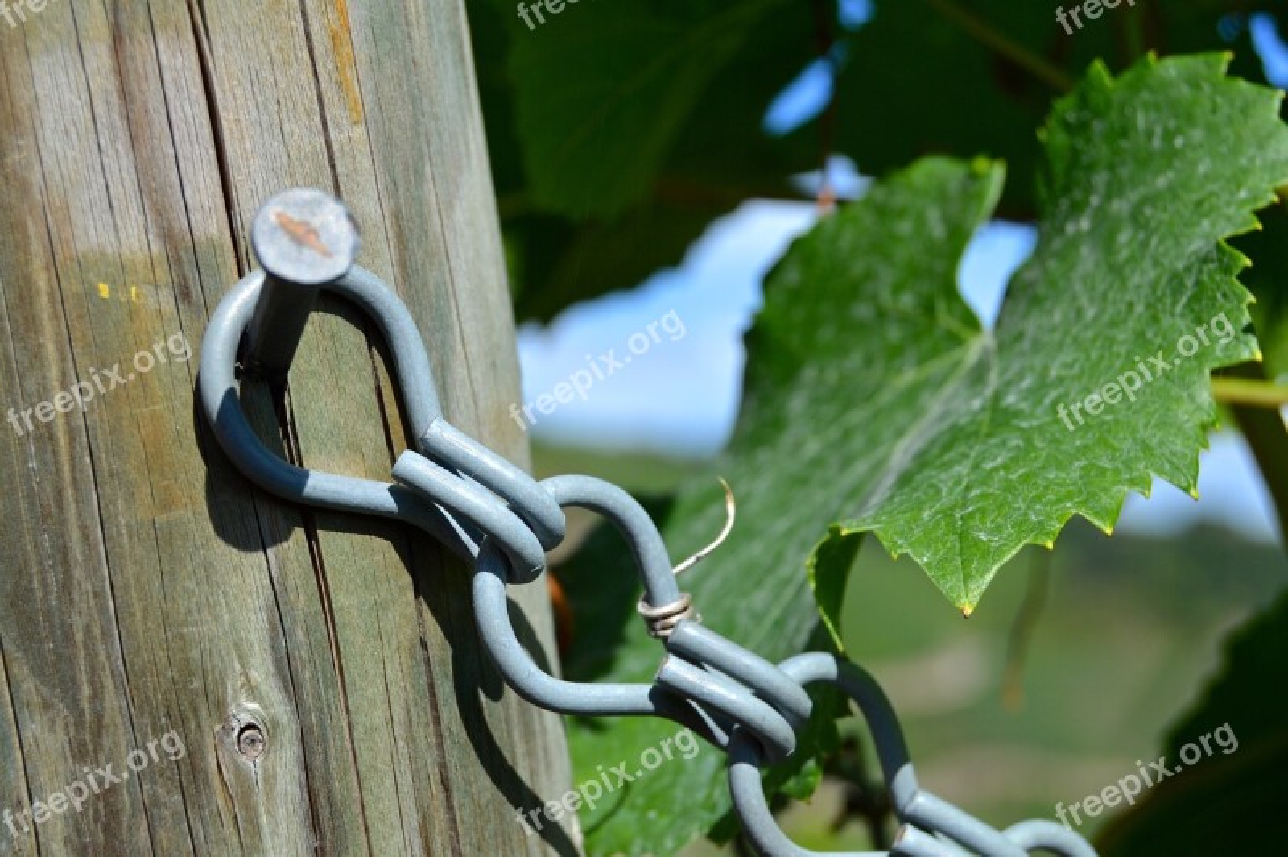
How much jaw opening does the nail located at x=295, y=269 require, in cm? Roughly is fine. 1
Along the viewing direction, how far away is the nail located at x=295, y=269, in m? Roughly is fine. 0.24
